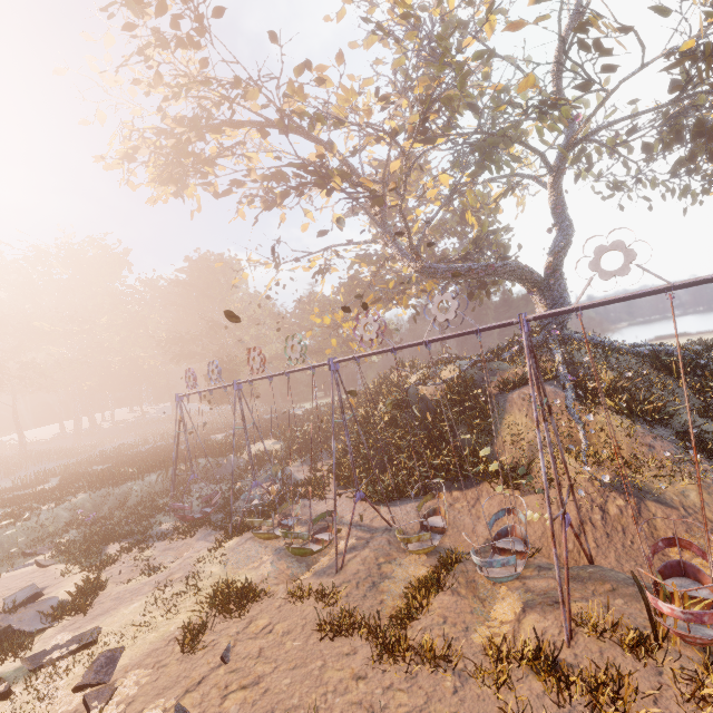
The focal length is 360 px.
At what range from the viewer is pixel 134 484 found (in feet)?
75.9

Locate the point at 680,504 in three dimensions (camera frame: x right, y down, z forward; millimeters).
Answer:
(9185, 4189, 10117)

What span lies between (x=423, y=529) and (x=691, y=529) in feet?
23.4

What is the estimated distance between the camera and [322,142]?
21875 millimetres

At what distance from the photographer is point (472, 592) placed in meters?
8.88

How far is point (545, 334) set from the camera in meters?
21.0

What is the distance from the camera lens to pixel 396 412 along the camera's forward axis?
18.2 m

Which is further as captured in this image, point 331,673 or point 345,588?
point 345,588

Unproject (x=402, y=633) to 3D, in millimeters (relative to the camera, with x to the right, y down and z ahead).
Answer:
(960, 5751, 7406)

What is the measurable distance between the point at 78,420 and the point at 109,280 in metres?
25.9

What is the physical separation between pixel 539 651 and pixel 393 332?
162ft

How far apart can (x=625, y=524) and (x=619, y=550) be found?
2.71 ft

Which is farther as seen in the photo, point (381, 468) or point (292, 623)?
point (381, 468)

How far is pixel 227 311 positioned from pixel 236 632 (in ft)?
25.5

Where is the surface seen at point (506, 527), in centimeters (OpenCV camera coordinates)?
(425, 485, 1011)

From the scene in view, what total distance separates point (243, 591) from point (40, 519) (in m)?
17.3

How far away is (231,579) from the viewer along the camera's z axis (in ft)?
38.1

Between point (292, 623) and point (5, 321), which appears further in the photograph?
point (5, 321)

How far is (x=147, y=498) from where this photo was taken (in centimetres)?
2295

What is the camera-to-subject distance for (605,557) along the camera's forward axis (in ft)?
31.7

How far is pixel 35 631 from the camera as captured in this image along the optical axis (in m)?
9.76

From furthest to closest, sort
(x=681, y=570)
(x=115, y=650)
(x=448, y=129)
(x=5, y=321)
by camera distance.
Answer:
1. (x=5, y=321)
2. (x=448, y=129)
3. (x=115, y=650)
4. (x=681, y=570)

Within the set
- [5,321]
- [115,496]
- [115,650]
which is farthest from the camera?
[5,321]
